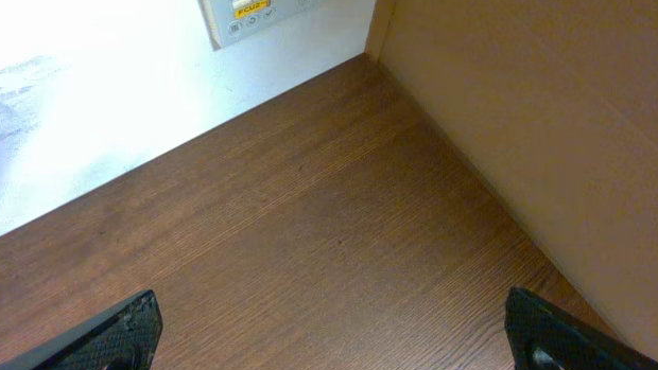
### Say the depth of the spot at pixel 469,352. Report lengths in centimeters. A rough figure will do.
39 centimeters

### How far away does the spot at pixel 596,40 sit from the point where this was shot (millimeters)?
297 millimeters

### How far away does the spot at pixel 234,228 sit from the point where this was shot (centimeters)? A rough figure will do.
42 centimeters

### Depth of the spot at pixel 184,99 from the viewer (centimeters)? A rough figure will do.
40 centimeters

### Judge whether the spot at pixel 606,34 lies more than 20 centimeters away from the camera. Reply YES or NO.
YES

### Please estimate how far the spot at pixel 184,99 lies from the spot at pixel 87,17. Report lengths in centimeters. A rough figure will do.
14 centimeters

